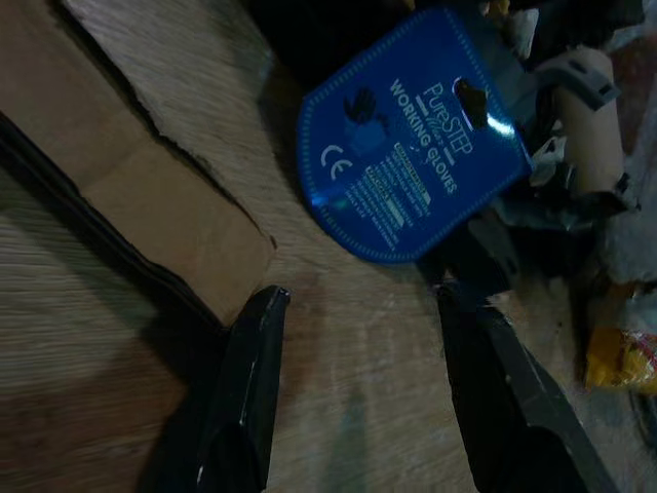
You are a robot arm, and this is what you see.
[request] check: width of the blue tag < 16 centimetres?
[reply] yes
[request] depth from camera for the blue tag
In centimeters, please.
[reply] ~12.6 centimetres
